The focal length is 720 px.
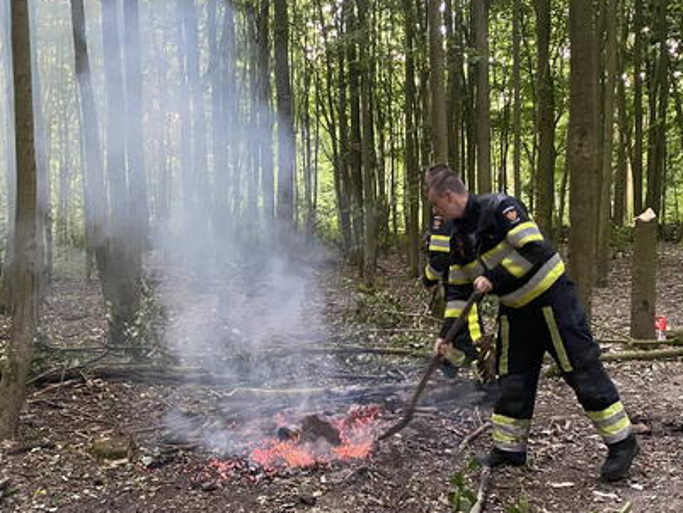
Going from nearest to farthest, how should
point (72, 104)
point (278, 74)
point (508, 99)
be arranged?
point (278, 74) < point (508, 99) < point (72, 104)

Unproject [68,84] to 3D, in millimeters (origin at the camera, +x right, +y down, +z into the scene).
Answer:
(-8319, -5233, 21782)

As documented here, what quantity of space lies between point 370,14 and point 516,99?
4145mm

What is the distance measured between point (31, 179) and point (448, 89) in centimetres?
1130

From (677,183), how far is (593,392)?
22625 millimetres

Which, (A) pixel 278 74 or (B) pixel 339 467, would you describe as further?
(A) pixel 278 74

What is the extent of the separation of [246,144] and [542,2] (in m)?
11.6

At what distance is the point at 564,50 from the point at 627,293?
7.97 m

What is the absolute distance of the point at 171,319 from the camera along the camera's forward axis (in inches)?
403

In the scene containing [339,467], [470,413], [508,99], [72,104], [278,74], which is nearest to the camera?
[339,467]

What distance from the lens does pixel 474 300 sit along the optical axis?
15.3ft

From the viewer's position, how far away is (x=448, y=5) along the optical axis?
13867 millimetres

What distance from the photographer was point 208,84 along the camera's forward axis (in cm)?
1824

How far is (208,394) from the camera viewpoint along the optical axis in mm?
6756

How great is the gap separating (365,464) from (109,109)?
17.8ft

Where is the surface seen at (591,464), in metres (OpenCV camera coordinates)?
(1.64, 1.37, 4.81)

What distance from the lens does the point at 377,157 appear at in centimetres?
1691

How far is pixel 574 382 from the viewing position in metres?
4.54

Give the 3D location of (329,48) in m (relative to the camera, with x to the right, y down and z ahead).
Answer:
(-0.21, -3.32, 11.77)

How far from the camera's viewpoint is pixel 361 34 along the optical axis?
409 inches

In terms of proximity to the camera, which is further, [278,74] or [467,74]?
[467,74]

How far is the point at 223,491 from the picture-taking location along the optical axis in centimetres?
455

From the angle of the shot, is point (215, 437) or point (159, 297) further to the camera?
point (159, 297)
